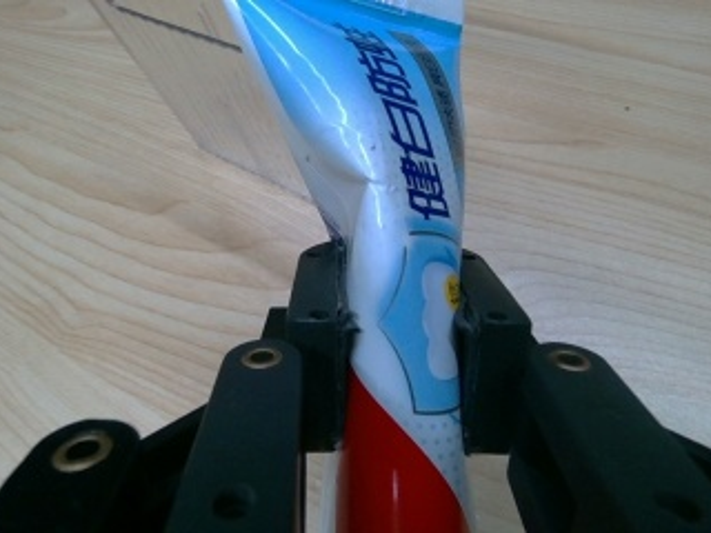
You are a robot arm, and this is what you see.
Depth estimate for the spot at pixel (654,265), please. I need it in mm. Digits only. 178
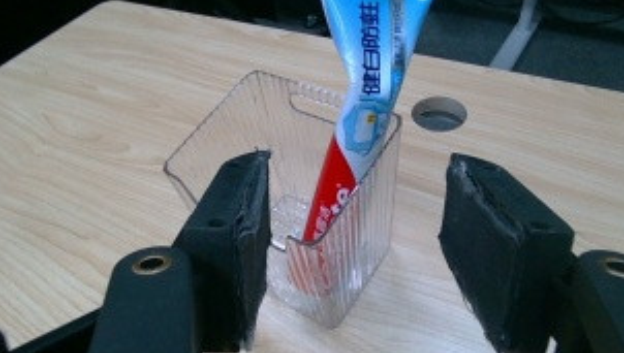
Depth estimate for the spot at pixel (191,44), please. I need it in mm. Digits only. 559
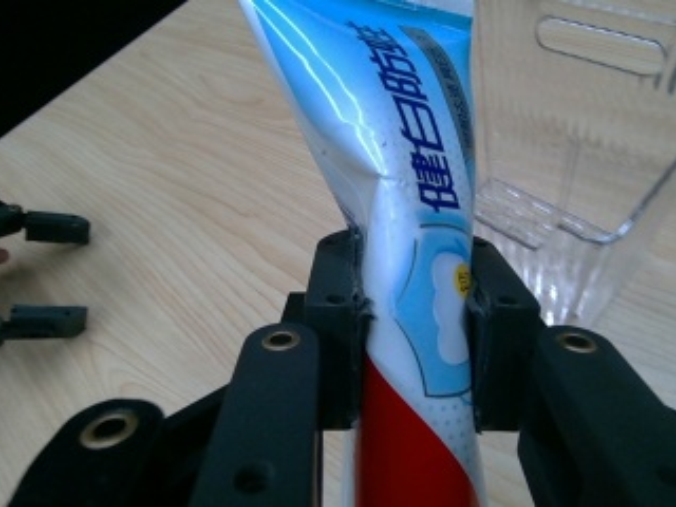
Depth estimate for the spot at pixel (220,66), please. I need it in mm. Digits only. 455
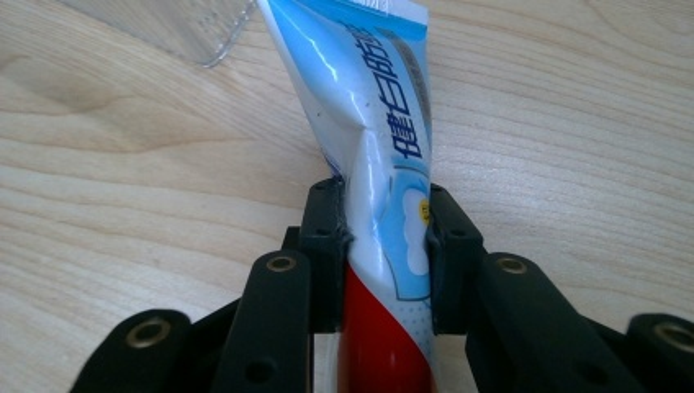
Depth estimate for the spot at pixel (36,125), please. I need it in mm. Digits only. 142
